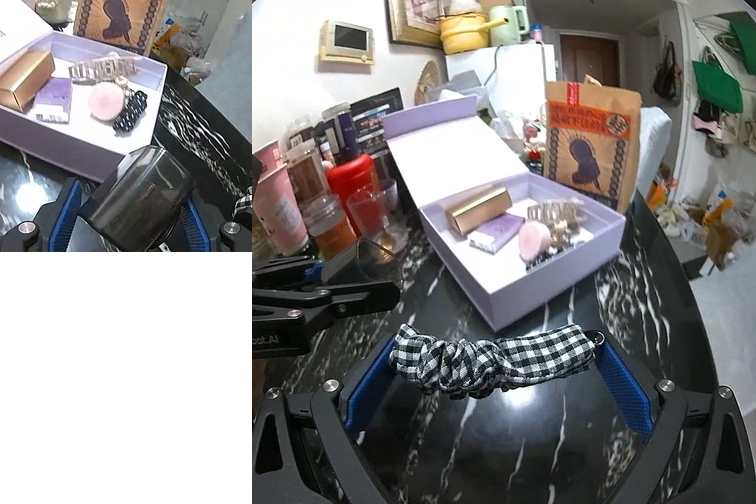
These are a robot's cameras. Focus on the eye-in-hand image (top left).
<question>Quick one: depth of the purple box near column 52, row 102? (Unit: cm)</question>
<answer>Approx. 30.0cm.</answer>
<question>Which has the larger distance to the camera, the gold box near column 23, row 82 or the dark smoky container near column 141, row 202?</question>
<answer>The gold box.</answer>
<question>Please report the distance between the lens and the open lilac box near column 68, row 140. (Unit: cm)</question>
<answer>Approx. 22.1cm.</answer>
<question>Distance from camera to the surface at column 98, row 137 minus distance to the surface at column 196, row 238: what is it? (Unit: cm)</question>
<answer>Approx. 21.5cm.</answer>
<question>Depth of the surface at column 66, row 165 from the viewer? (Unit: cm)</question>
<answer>Approx. 25.0cm.</answer>
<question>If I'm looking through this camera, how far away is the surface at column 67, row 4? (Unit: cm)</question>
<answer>Approx. 49.9cm.</answer>
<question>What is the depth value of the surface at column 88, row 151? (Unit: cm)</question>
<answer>Approx. 22.3cm.</answer>
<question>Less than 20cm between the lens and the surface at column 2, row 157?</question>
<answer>No.</answer>
